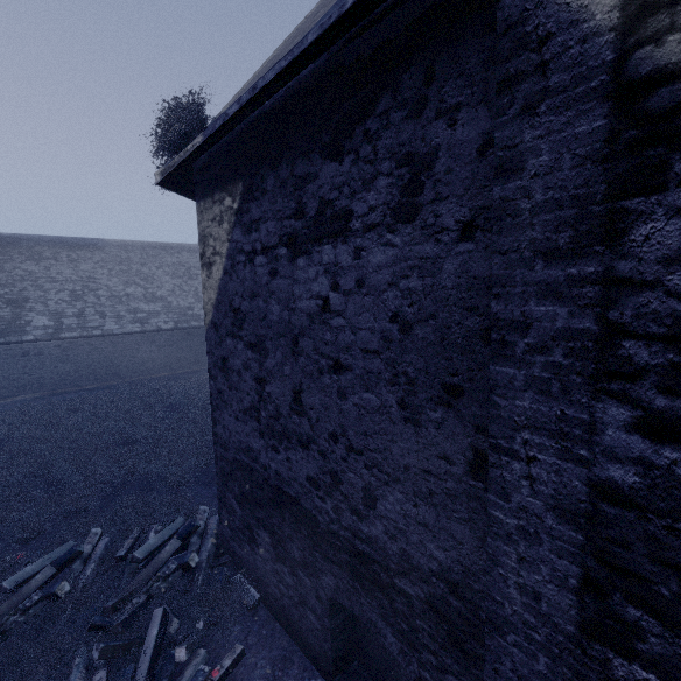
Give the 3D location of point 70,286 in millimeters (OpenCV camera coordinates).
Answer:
(-16580, -3384, 23455)

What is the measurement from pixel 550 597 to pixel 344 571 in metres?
3.13

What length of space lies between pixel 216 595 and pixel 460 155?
281 inches

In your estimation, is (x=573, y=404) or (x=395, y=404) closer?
(x=573, y=404)

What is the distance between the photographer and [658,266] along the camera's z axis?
4.17 feet

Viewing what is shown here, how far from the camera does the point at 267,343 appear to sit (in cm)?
506

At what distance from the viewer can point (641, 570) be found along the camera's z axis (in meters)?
1.42

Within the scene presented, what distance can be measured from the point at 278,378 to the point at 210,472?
7.41 m

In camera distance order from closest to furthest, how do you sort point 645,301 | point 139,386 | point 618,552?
point 645,301
point 618,552
point 139,386

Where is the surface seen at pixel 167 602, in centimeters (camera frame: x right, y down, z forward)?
(-279, 422, 621)

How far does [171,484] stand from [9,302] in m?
18.7

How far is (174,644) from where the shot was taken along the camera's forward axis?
5586mm

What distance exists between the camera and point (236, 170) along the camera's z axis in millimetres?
5244

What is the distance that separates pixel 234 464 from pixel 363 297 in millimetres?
4402

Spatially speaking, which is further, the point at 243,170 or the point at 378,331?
the point at 243,170

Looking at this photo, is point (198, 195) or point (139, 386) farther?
point (139, 386)

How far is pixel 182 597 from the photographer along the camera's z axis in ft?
20.7

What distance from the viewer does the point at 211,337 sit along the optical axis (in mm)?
6711

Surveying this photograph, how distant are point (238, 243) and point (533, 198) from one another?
15.0 ft

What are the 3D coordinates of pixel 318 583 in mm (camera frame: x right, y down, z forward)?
(-267, 3078, 4814)

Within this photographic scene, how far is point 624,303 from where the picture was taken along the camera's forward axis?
1.36 metres

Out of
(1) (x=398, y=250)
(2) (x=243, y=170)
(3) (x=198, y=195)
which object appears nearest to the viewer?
(1) (x=398, y=250)

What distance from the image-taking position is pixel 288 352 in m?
4.64
